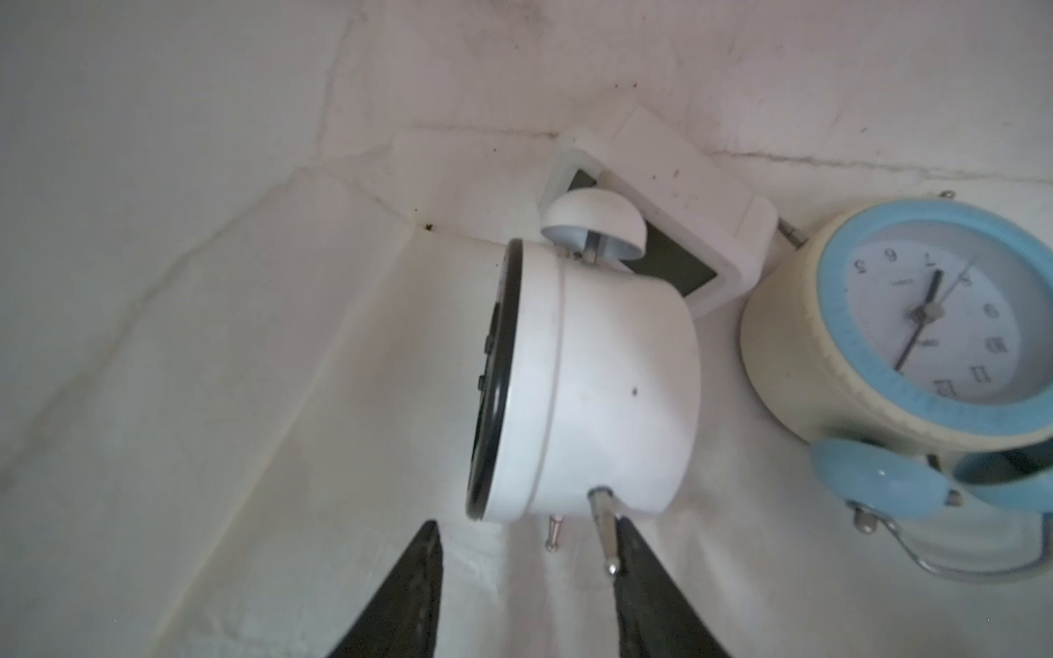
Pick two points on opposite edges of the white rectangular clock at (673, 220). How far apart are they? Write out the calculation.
Actual size ≈ 7.8 cm
Endpoints: (560, 135), (756, 283)
Size in pixels = sqrt((756 - 560)^2 + (283 - 135)^2) = 246 px
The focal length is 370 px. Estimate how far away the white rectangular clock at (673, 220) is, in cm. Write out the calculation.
Depth = focal length * actual size / size in pixels = 370 * 7.8 / 246 = 11.7 cm
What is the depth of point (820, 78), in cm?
14.0
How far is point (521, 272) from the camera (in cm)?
9.4
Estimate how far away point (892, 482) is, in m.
0.111
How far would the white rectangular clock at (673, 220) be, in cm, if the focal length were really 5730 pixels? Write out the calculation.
Depth = focal length * actual size / size in pixels = 5730 * 7.8 / 246 = 181.7 cm
